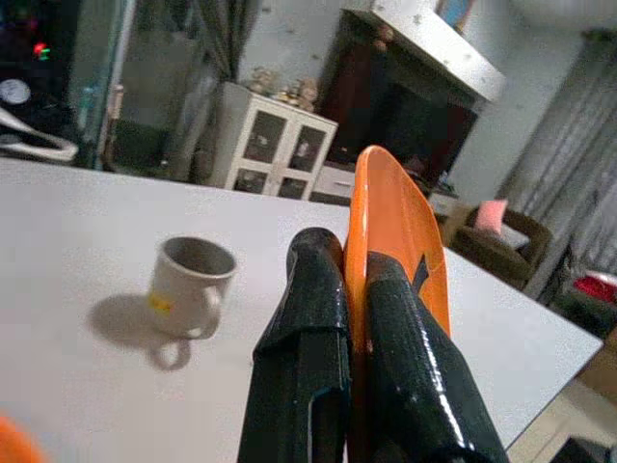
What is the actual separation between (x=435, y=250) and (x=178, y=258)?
28.3 centimetres

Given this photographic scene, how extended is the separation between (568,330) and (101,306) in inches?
38.95

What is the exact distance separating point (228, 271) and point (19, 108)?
2.367ft

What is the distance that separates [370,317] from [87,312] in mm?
384

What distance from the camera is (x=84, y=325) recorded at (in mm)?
356

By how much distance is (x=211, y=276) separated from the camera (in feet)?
1.22

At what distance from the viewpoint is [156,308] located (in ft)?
1.27

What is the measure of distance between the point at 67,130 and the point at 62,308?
0.68 m

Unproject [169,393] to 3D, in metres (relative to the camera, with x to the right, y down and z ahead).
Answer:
(-0.121, 0.135, 0.326)

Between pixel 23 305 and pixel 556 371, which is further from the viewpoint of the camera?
pixel 556 371

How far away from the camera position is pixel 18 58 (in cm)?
83.0

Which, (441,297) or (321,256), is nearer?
(321,256)

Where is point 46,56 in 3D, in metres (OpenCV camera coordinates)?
(-0.664, -0.437, 0.966)

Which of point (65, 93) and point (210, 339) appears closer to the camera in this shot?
point (210, 339)

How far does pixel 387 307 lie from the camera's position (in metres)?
0.07

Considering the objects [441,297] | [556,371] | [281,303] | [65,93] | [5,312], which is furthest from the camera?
[65,93]

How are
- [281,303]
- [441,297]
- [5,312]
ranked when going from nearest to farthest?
[281,303] → [441,297] → [5,312]

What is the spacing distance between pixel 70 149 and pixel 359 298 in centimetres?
85.2

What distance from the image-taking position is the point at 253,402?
62 mm

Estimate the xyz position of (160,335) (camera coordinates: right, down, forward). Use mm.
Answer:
(-150, 102, 382)

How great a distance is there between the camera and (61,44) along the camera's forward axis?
955 millimetres

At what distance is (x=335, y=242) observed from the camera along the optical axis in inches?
3.60

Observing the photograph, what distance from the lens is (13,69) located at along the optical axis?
0.79m
